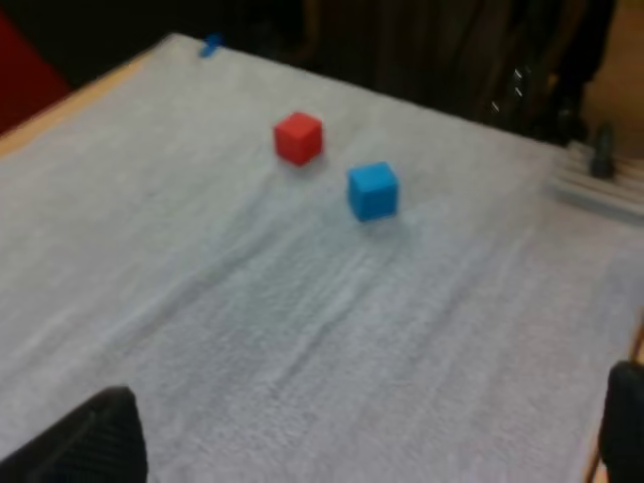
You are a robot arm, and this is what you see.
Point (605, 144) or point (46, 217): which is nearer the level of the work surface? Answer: Point (46, 217)
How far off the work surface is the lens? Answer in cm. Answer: 40.7 centimeters
